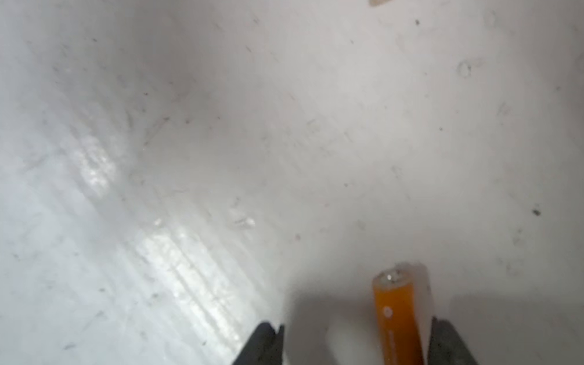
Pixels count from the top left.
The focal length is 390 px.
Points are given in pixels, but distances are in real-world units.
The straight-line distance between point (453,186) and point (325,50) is 2 in.
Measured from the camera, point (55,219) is 5 in away.
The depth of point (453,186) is 4 in.
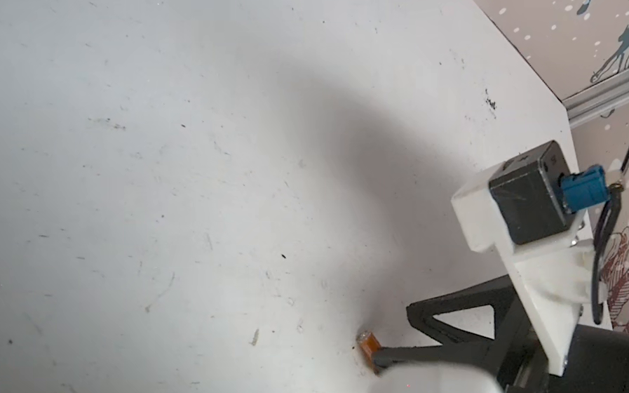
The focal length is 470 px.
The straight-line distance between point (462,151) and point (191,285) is 13 in.
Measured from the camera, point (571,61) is 30 in away.
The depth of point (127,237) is 9 in.
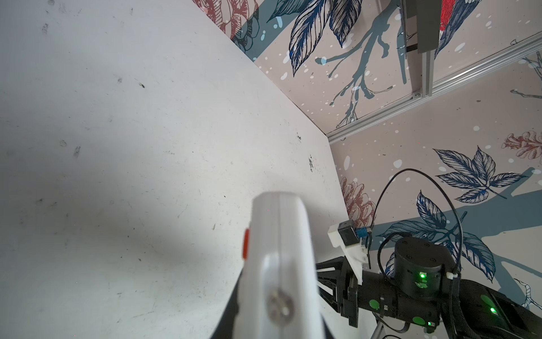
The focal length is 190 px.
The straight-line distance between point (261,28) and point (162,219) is 19 in.
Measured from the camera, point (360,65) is 25 in away.
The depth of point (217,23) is 18 in.
